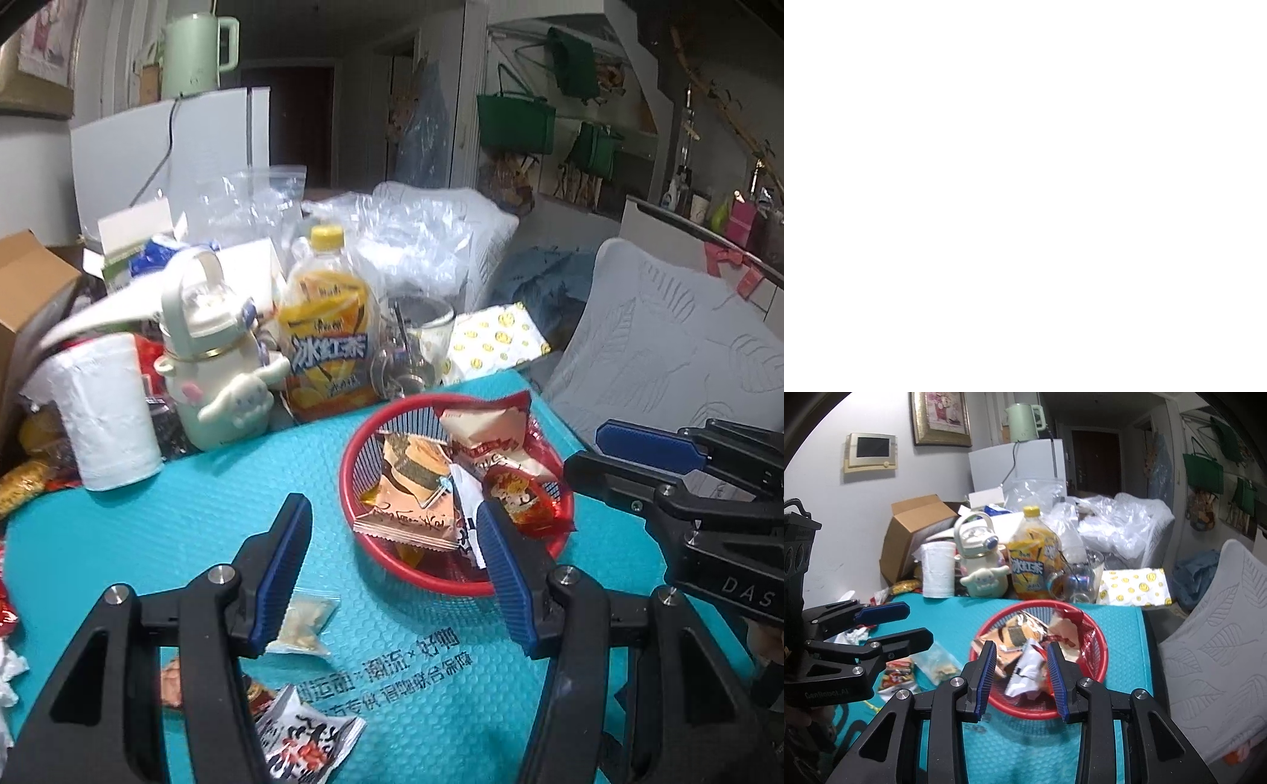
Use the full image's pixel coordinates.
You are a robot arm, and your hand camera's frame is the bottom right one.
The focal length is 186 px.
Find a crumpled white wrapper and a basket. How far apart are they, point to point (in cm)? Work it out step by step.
Crumpled white wrapper: at (1025, 670), depth: about 21.1 cm
Basket: at (1101, 648), depth: about 21.3 cm
Gap across the image: about 9.8 cm
Depth gap = 21.3 - 21.1 = 0.2 cm
Straight-line distance = sqrt(gap across the image^2 + depth gap^2) = sqrt(9.8^2 + 0.2^2) = 9.8 cm
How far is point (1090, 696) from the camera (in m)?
0.069
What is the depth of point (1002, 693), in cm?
21.8
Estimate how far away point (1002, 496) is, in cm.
60.6
